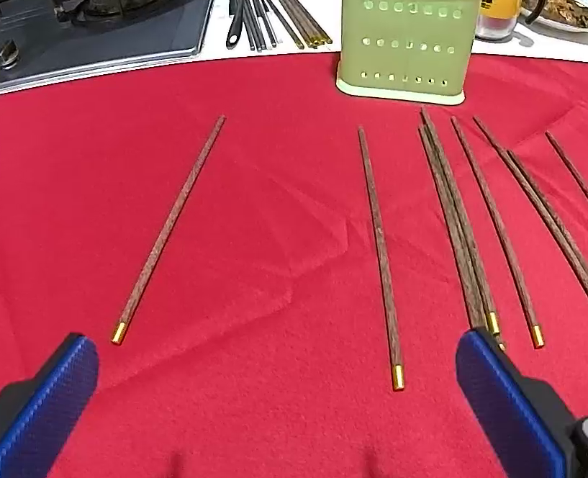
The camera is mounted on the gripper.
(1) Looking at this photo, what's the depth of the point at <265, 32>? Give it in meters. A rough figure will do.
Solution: Around 0.55 metres.
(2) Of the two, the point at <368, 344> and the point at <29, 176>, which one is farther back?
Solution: Looks like the point at <29, 176>.
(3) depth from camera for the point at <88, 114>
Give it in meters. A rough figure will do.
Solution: The depth is 0.44 metres.
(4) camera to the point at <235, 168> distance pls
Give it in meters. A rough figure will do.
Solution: Looks like 0.38 metres.
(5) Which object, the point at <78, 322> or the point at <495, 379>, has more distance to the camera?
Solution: The farther one is the point at <78, 322>.
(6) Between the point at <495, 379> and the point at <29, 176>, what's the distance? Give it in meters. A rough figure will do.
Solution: Close to 0.44 metres.
